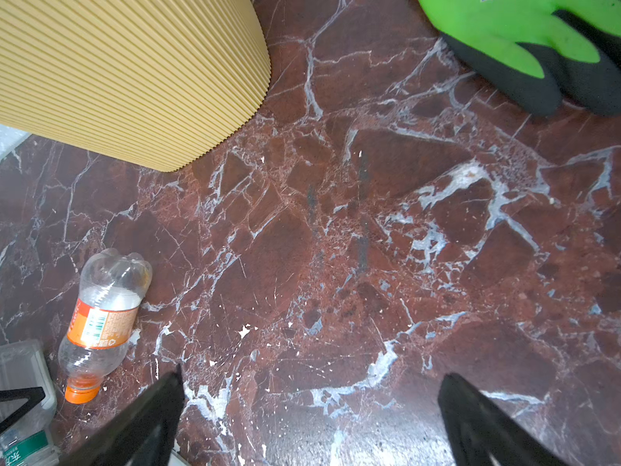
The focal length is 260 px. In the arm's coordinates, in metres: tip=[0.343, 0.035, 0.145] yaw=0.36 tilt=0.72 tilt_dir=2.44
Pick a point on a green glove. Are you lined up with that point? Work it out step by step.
Green glove: pixel (543, 47)
Where the gripper would land if it went straight down: (369, 322)
Error right in the picture ~ 0.126 m
Error up in the picture ~ 0.179 m
Picture right, in the arm's axes = (cos(yaw), sin(yaw)) = (cos(0.36), sin(0.36)) = (0.936, 0.352)
Picture up, in the arm's axes = (-sin(yaw), cos(yaw)) = (-0.352, 0.936)
Move = error right * picture right + error up * picture up = 0.126 * (0.936, 0.352) + 0.179 * (-0.352, 0.936) = (0.055, 0.212) m
New position = tip + move = (0.343, 0.035) + (0.055, 0.212) = (0.398, 0.247) m
Length of the move = sqrt(0.055**2 + 0.212**2) = 0.219 m
Lined up (within 0.02 m)? 0.219 >= 0.02, so no
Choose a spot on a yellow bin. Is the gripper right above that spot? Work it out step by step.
Yellow bin: pixel (134, 80)
Where the gripper would land if it went straight down: (369, 322)
Error right in the picture ~ -0.143 m
Error up in the picture ~ 0.169 m
Picture right, in the arm's axes = (cos(yaw), sin(yaw)) = (cos(0.36), sin(0.36)) = (0.936, 0.352)
Picture up, in the arm's axes = (-sin(yaw), cos(yaw)) = (-0.352, 0.936)
Move = error right * picture right + error up * picture up = -0.143 * (0.936, 0.352) + 0.169 * (-0.352, 0.936) = (-0.193, 0.108) m
New position = tip + move = (0.343, 0.035) + (-0.193, 0.108) = (0.150, 0.143) m
Length of the move = sqrt((-0.193)**2 + 0.108**2) = 0.221 m
Lined up (within 0.02 m)? 0.221 >= 0.02, so no
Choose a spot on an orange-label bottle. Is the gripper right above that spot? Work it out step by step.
Orange-label bottle: pixel (101, 329)
Where the gripper would land if it went straight down: (369, 322)
Error right in the picture ~ -0.265 m
Error up in the picture ~ -0.014 m
Picture right, in the arm's axes = (cos(yaw), sin(yaw)) = (cos(0.36), sin(0.36)) = (0.936, 0.352)
Picture up, in the arm's axes = (-sin(yaw), cos(yaw)) = (-0.352, 0.936)
Move = error right * picture right + error up * picture up = -0.265 * (0.936, 0.352) + (-0.014) * (-0.352, 0.936) = (-0.243, -0.106) m
New position = tip + move = (0.343, 0.035) + (-0.243, -0.106) = (0.100, -0.071) m
Length of the move = sqrt((-0.243)**2 + (-0.106)**2) = 0.265 m
Lined up (within 0.02 m)? 0.265 >= 0.02, so no
